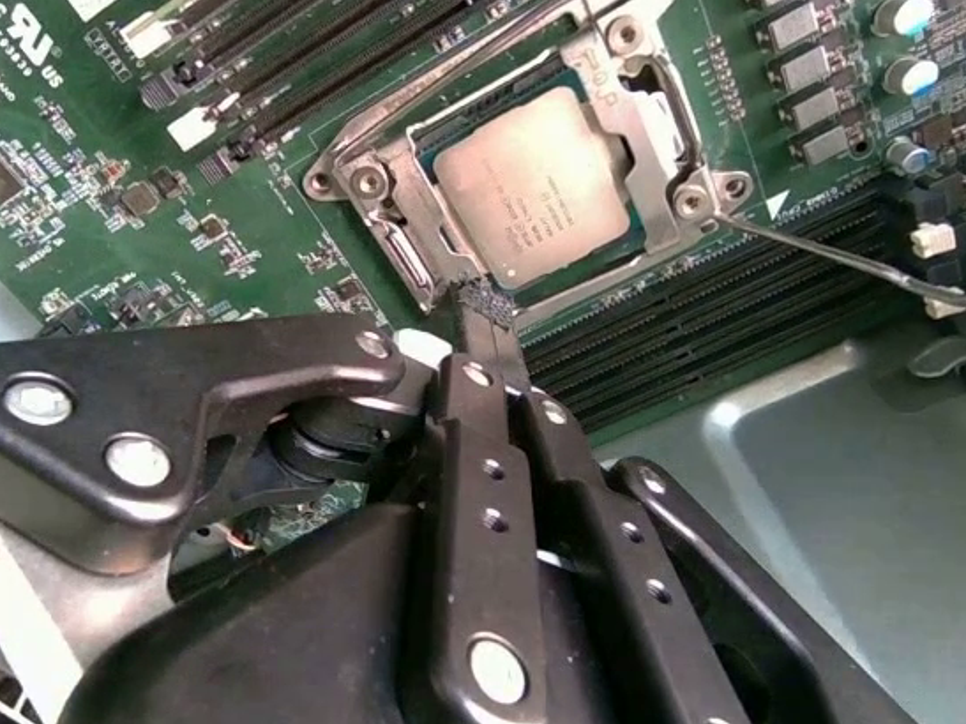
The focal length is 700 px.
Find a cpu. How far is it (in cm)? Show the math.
Pixel: (534, 189)
Endpoints: (467, 228), (609, 148)
Apparent size = sqrt((609 - 467)**2 + (228 - 148)**2) = 163 px
Actual size ~ 4.0 cm
Depth = focal length * actual size / apparent size = 700 * 4.0 / 163 = 17.2 cm
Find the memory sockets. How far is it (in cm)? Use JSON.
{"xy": [684, 313], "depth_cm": 20.1}
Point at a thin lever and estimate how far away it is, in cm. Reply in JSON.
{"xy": [843, 260], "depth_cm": 15.4}
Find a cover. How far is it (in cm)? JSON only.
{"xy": [652, 113], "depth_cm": 16.4}
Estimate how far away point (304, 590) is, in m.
0.070
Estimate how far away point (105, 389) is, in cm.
7.6
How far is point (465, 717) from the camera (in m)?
0.059
